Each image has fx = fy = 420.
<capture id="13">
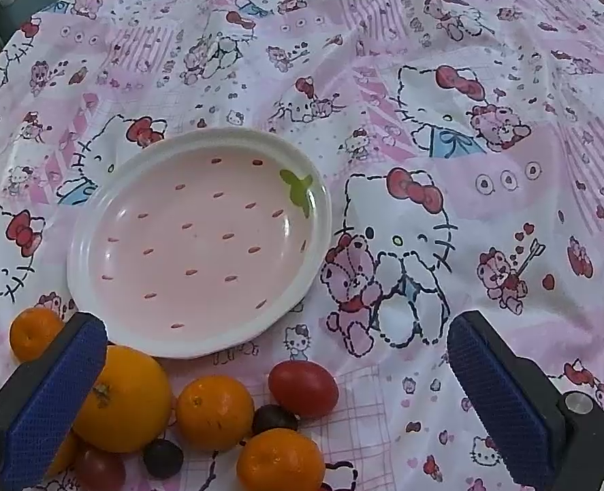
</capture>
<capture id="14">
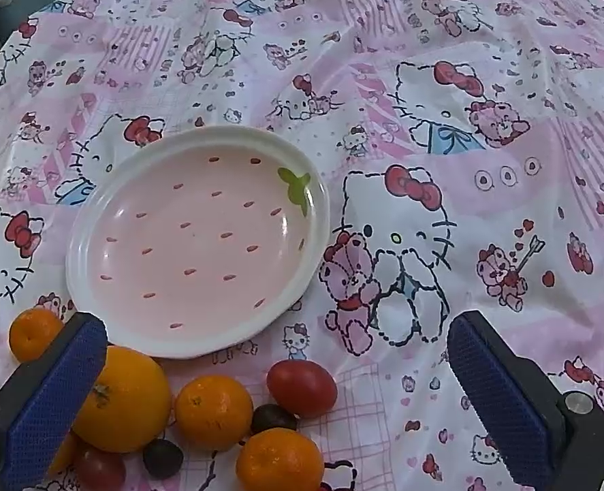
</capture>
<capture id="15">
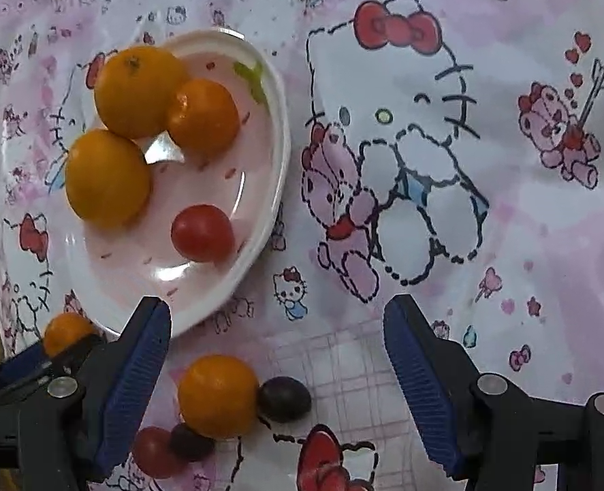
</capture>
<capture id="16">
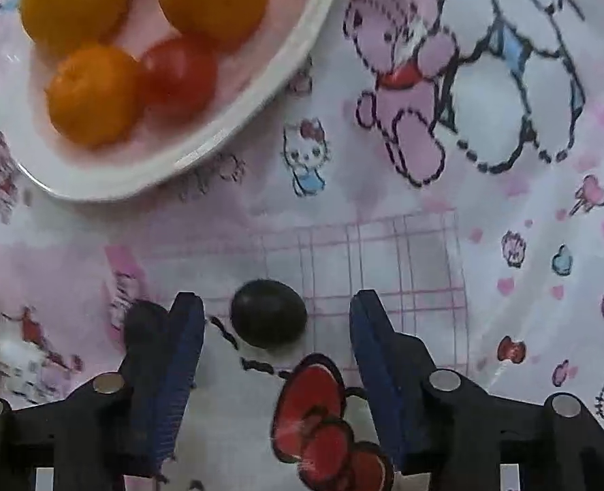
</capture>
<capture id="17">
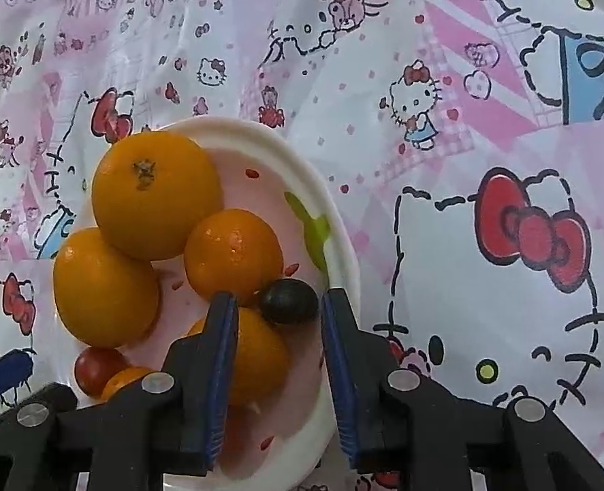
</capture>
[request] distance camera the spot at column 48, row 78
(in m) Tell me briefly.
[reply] 0.300 m from the camera.
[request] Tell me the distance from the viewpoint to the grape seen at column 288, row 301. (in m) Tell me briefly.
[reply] Somewhere near 0.159 m.
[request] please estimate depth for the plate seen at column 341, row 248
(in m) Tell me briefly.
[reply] Somewhere near 0.147 m.
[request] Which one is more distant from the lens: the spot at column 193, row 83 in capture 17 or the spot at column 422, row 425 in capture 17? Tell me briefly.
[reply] Probably the spot at column 193, row 83 in capture 17.
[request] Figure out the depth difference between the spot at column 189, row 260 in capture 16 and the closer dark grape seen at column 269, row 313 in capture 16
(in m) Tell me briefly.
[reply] I'd say 0.022 m.
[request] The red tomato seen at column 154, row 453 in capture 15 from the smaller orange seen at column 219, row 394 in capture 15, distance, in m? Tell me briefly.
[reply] Looks like 0.073 m.
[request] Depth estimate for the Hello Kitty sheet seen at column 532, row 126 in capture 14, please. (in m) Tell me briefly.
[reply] That's 0.301 m.
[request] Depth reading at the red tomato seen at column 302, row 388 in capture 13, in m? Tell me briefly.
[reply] About 0.212 m.
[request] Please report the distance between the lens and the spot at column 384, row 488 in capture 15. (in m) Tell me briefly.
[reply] I'd estimate 0.148 m.
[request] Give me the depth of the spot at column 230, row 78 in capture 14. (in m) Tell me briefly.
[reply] The depth is 0.396 m.
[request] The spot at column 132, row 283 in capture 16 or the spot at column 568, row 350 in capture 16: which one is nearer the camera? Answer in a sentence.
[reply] That would be the spot at column 568, row 350 in capture 16.
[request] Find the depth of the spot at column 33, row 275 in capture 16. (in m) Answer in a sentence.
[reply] The camera is 0.183 m from the spot at column 33, row 275 in capture 16.
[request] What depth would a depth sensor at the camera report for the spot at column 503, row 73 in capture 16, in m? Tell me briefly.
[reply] I'd say 0.108 m.
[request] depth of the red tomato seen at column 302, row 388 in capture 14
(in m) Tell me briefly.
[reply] Estimated at 0.211 m.
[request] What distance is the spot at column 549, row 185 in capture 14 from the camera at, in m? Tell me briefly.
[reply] It's roughly 0.270 m from the lens.
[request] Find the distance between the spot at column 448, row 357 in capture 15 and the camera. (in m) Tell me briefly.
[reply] It's about 0.088 m away.
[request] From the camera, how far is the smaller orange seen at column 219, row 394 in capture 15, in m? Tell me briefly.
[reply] 0.183 m from the camera.
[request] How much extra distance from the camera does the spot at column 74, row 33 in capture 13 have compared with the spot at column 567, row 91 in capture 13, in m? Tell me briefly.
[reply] It's 0.134 m deeper.
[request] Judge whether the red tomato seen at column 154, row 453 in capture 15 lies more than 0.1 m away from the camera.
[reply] Yes.
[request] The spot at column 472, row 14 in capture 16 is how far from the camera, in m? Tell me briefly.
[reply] Depth: 0.107 m.
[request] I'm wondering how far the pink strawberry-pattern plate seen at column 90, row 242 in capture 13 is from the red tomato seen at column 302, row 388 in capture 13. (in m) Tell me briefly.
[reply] It's about 0.199 m.
